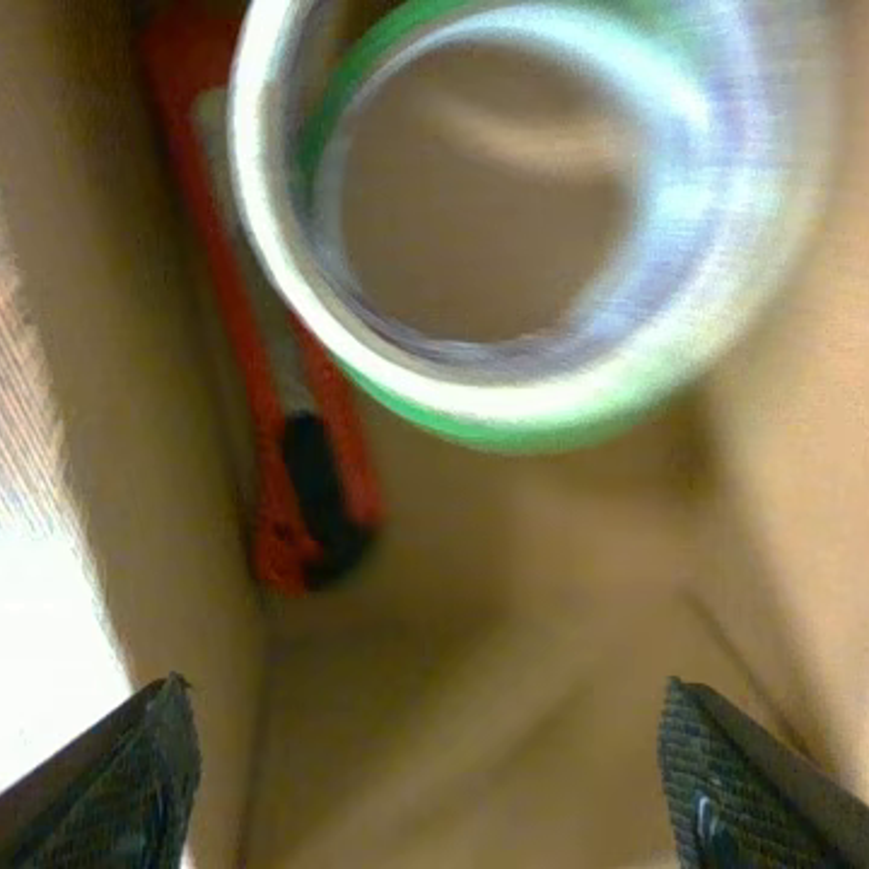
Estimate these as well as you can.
Question: How much should the hand move in the plane normal to the approach direction to point right at the tape roll near (710, 68) (inches)?
Answer: right by 2.0; up by 2.9

Question: How far in front of the end effector tip, along its axis, is the tape roll near (710, 68) (inches)? Number only.
Answer: 3.4

